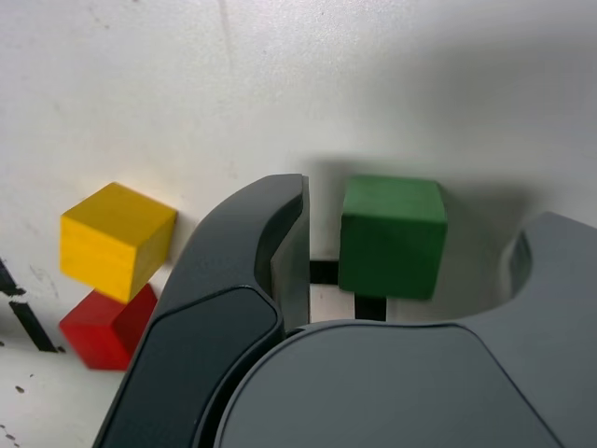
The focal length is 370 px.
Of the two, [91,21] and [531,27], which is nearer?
[531,27]

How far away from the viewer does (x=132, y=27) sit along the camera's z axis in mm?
155

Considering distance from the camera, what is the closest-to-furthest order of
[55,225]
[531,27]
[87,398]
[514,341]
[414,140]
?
[514,341], [531,27], [414,140], [55,225], [87,398]

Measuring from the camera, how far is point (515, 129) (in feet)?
0.468

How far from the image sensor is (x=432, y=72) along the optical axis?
0.139 m

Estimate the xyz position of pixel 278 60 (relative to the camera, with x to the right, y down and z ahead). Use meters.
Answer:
(-0.007, -0.068, 0.149)

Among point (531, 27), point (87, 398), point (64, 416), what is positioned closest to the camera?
point (531, 27)

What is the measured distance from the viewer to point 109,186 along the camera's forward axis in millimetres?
197

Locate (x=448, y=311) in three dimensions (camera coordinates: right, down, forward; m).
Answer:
(0.083, 0.047, 0.196)

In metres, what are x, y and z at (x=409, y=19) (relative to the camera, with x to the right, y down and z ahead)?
(0.041, -0.075, 0.132)

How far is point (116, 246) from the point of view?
0.174 m

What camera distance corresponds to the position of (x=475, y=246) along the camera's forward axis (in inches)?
6.79

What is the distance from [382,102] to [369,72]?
13 millimetres

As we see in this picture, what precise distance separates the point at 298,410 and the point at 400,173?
0.421ft

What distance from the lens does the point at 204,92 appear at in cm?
16.3

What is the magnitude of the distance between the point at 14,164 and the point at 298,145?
0.171 meters

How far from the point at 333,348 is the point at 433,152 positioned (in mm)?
119

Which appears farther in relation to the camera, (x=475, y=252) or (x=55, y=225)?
(x=55, y=225)

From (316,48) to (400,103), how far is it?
0.132 feet

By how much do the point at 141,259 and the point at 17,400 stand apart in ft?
1.042

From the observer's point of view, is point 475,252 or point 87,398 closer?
point 475,252

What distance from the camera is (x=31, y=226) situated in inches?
9.19

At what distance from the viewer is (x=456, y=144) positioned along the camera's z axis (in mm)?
151
